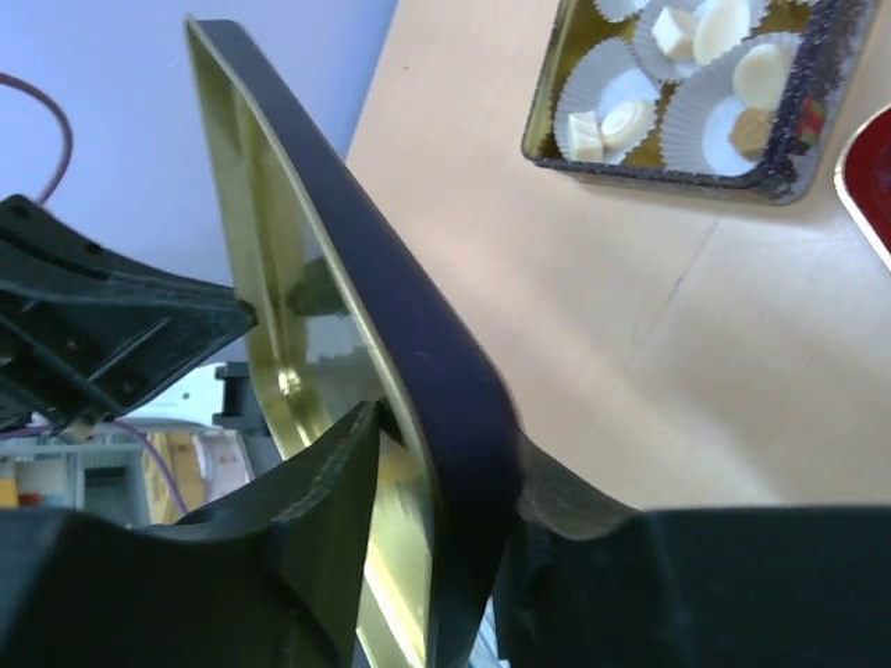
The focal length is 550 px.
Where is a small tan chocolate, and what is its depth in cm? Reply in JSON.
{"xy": [749, 135], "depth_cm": 28.9}
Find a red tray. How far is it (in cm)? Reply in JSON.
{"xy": [865, 160], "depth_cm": 25.6}
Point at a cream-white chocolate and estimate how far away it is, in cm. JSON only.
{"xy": [675, 27], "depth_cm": 31.6}
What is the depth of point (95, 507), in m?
2.35
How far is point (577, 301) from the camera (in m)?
0.40
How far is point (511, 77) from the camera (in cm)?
47.3
